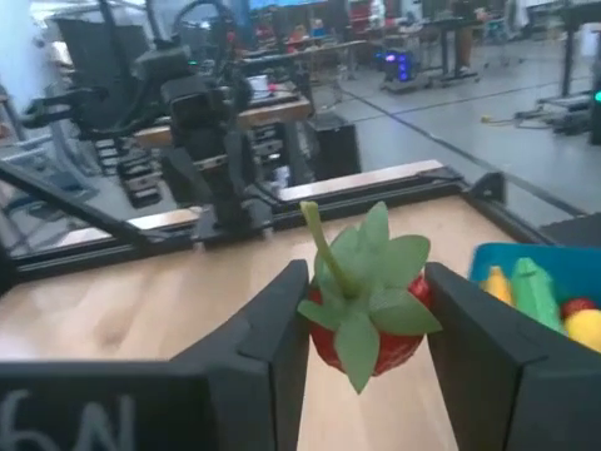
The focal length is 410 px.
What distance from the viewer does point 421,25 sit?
5.058 metres

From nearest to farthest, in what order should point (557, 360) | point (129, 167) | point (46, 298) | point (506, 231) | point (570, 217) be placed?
point (557, 360) → point (129, 167) → point (506, 231) → point (46, 298) → point (570, 217)

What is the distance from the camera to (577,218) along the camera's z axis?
7.307ft

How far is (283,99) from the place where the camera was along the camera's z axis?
1.980 metres

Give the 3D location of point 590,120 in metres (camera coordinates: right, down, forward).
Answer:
(2.386, -0.861, 3.165)

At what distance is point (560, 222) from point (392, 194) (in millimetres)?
2071

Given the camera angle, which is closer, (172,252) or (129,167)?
(129,167)

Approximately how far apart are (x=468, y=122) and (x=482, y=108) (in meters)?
0.468

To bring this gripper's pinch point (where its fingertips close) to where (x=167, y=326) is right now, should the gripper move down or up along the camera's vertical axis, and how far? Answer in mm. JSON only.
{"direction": "down", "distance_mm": 100}

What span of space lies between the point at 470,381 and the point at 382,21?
18.540 ft

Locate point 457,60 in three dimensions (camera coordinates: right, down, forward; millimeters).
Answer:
(2077, -2173, 5211)

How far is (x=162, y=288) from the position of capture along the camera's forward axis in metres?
0.573

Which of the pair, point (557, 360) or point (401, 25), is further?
point (401, 25)

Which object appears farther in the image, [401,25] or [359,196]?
[401,25]

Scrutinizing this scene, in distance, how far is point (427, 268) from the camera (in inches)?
3.98

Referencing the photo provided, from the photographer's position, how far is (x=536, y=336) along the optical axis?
0.214 ft

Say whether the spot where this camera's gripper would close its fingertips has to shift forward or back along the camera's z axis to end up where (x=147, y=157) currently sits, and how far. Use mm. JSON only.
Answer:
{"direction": "forward", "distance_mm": 342}

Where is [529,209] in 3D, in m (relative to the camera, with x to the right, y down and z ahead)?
(1.422, -0.098, 2.431)

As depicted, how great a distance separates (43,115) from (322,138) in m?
1.449

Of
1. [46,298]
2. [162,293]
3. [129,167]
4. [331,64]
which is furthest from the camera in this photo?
[331,64]

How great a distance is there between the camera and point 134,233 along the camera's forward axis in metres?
0.666

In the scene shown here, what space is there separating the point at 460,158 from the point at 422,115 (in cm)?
153.4

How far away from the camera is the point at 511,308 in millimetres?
76

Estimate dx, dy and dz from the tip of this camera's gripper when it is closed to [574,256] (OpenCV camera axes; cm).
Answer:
(22.5, 0.9, 23.5)

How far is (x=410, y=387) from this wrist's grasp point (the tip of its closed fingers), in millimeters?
264

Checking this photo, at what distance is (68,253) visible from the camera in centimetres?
69.6

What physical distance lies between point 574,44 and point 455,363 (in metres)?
4.907
